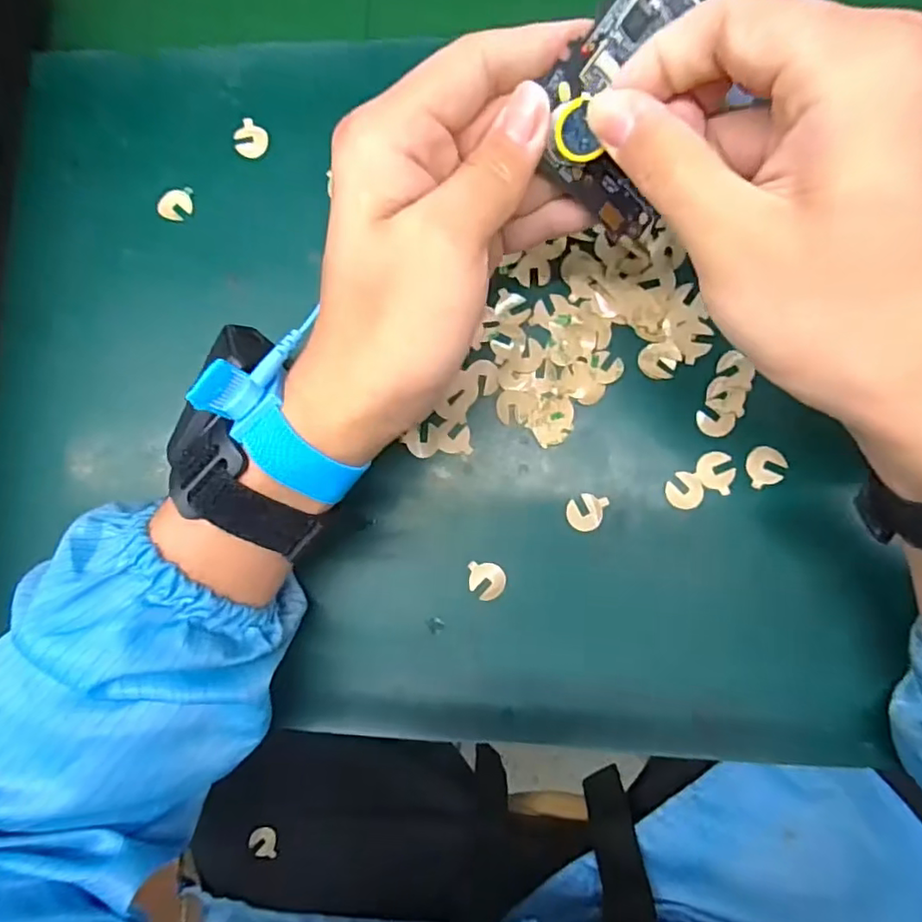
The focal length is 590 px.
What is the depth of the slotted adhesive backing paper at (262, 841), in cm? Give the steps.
Edge pixels: (262, 826), (262, 859)
Real size ≈ 2.2 cm
Size in pixels = 859 - 826 = 33 px
Depth = focal length * real size / size in pixels = 590 * 2.2 / 33 = 39.3 cm
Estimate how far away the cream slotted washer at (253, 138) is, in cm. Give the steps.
Edge pixels: (249, 117), (250, 160)
Real size ≈ 2.3 cm
Size in pixels = sqrt((250 - 249)^2 + (160 - 117)^2) = 43 px
Depth = focal length * real size / size in pixels = 590 * 2.3 / 43 = 31.6 cm
